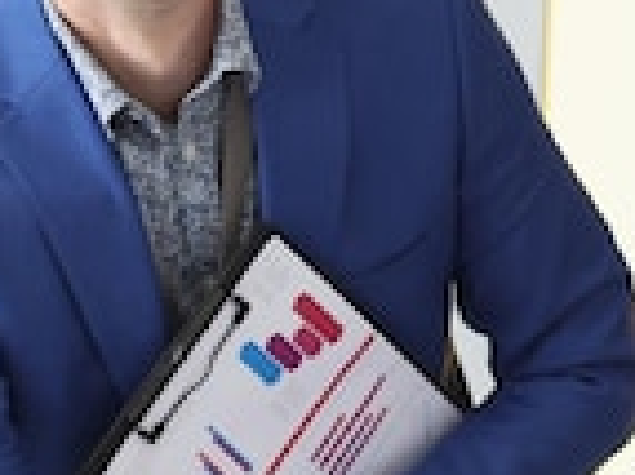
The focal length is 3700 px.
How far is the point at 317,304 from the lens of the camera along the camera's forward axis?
3031mm

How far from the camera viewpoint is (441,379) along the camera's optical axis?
316cm

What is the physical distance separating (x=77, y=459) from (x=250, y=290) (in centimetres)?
21

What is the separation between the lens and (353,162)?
10.2 ft

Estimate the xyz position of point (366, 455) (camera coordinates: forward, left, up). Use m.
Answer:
(3.08, -0.04, -0.18)

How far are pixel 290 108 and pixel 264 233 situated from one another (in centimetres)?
12

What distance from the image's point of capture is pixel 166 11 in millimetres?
3038

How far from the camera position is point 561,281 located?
10.3 feet

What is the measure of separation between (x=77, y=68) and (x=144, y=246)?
0.54 ft

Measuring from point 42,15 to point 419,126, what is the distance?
33cm

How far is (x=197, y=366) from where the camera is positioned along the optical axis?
9.82 feet

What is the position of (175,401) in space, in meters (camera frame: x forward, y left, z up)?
(2.99, 0.11, -0.13)

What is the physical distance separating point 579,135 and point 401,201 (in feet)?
7.80

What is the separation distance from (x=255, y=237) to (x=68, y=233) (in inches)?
6.0

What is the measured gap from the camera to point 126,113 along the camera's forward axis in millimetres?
3074

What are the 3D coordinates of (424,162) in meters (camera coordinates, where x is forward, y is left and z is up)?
(3.12, -0.09, 0.06)

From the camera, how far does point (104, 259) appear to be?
302 centimetres

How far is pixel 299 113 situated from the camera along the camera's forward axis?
3.08m
